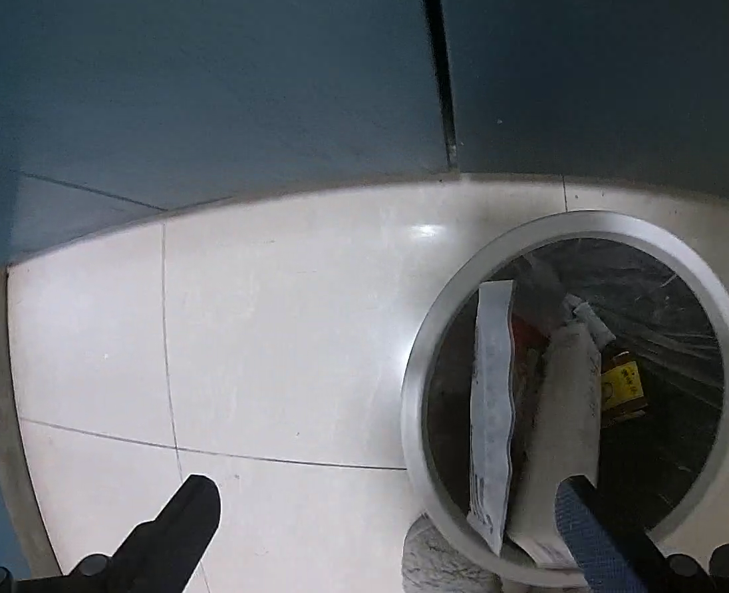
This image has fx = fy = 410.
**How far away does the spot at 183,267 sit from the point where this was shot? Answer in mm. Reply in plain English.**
Somewhere near 565 mm.

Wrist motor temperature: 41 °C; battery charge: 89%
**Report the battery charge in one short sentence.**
The battery charge is 89%.

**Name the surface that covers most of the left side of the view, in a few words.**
A pale, shiny tiled floor

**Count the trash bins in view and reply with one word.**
One

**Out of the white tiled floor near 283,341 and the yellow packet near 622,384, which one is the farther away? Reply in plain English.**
That's the white tiled floor.

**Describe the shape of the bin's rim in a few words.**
Round, like a ring

